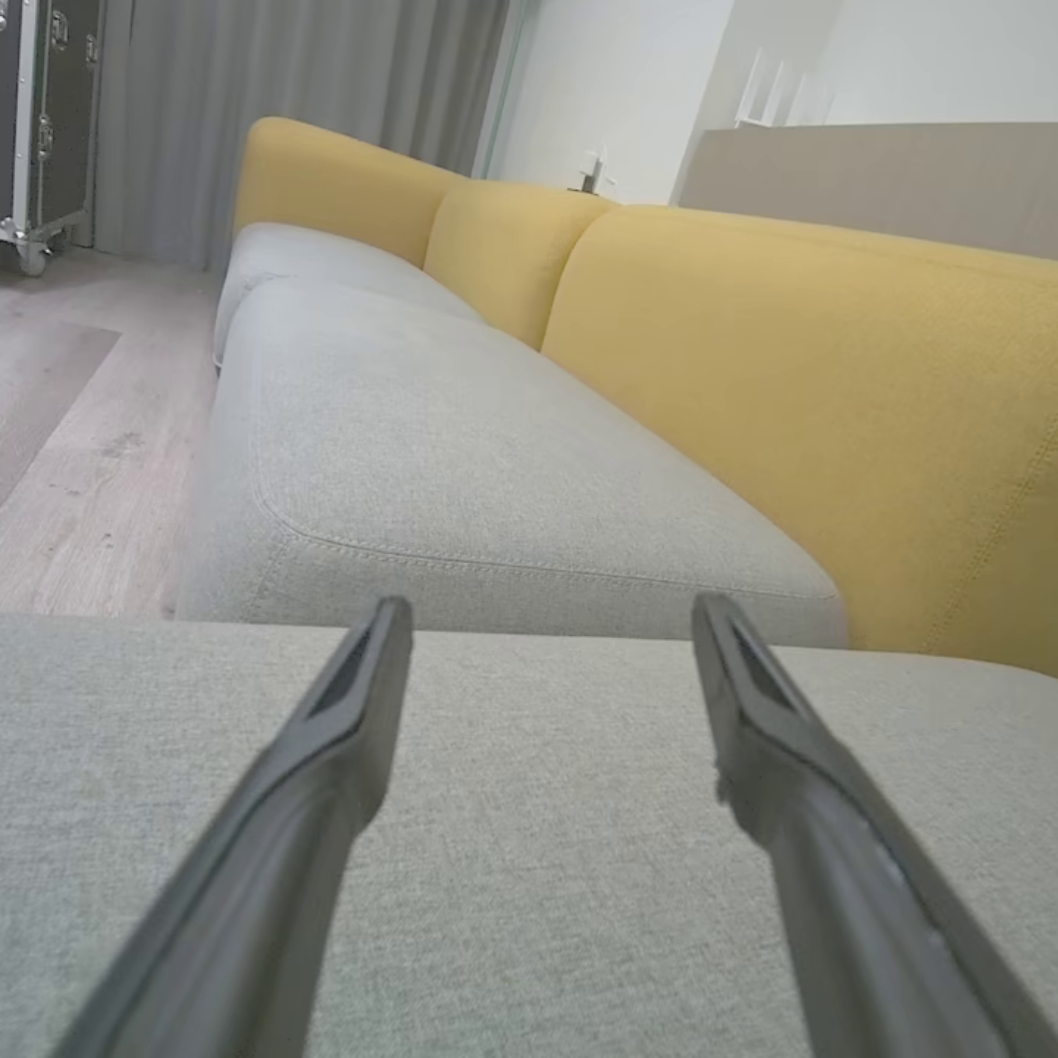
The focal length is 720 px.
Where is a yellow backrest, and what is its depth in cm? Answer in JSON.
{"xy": [961, 406], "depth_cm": 65.5}
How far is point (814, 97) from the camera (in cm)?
166.5
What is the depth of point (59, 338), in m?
1.708
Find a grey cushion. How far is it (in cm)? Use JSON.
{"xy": [419, 472], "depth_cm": 54.8}
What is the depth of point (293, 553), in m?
0.464
